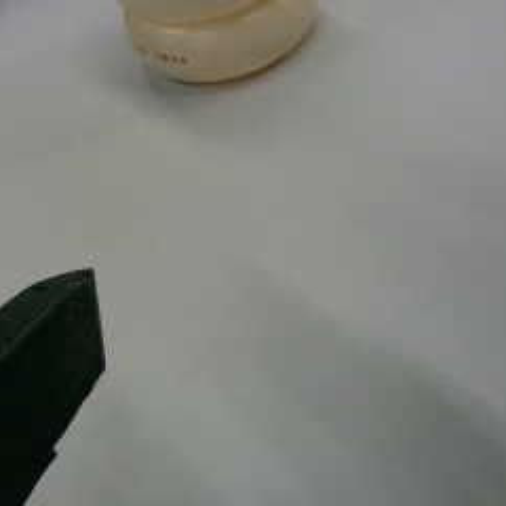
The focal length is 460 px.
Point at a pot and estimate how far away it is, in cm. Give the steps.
Location: (220, 36)
Endpoints: (131, 42), (298, 42)
Apparent span = 298 - 131 = 167 px
True span ≈ 8.2 cm
Depth = focal length * true span / apparent span = 460 * 8.2 / 167 = 22.6 cm
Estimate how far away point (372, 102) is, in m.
0.21
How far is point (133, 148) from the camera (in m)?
0.22
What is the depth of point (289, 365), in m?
0.14
